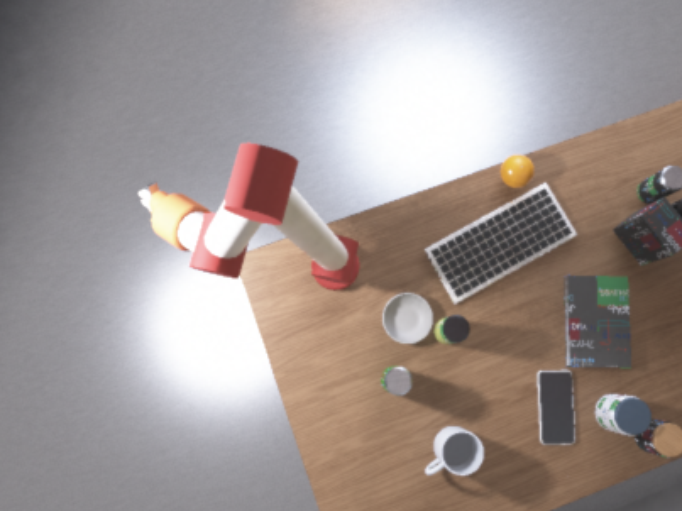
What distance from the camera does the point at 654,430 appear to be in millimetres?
1468

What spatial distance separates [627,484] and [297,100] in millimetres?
1545

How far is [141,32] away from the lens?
2453 mm

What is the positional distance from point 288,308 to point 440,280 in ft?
1.05

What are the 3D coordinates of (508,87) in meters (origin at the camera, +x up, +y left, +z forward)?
(0.544, -0.541, 2.432)

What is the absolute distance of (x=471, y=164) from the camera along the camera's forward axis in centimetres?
239.6

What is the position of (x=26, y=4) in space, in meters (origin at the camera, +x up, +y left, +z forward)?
(0.799, 0.999, 2.465)

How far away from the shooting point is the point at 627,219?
1.59 metres

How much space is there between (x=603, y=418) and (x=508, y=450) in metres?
0.20

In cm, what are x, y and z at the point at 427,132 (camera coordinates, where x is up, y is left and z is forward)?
(39.0, -27.4, 241.0)

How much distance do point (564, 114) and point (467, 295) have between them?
1.10 meters

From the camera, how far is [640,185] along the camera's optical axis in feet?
5.26

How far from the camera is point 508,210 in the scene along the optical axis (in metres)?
1.60

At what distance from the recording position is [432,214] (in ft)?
5.29

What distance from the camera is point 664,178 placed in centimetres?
148.8

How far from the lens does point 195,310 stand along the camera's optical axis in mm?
2332
